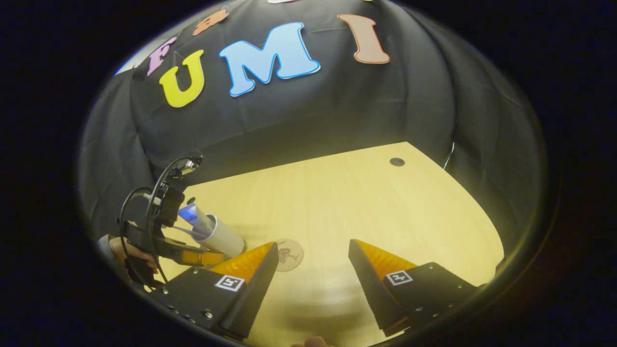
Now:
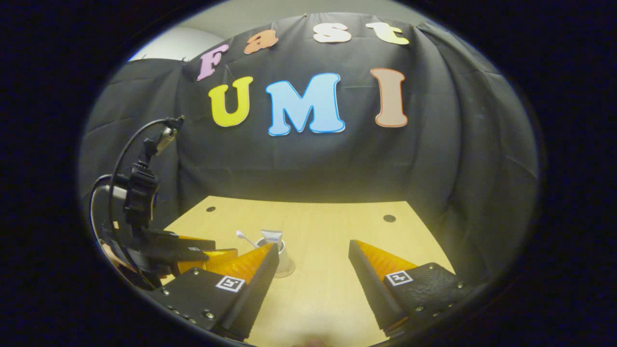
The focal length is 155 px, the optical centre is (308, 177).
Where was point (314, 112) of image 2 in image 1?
[279, 58]
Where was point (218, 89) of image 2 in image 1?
[168, 73]
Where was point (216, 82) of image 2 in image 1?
[165, 69]
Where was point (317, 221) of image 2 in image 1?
[315, 181]
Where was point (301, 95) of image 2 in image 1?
[260, 48]
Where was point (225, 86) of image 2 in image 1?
[175, 67]
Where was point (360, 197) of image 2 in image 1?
[356, 146]
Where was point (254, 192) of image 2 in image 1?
[232, 168]
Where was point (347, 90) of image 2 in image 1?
[314, 34]
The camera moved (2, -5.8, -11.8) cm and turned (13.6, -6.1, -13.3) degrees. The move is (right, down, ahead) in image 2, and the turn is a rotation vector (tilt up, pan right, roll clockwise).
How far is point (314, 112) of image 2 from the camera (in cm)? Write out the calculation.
Same point in image 1: (279, 58)
Lens distortion: too large to triangulate
Depth ≈ 60.0 cm
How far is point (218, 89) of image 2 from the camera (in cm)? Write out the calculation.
Same point in image 1: (168, 73)
Lens distortion: too large to triangulate
Depth ≈ 64.6 cm
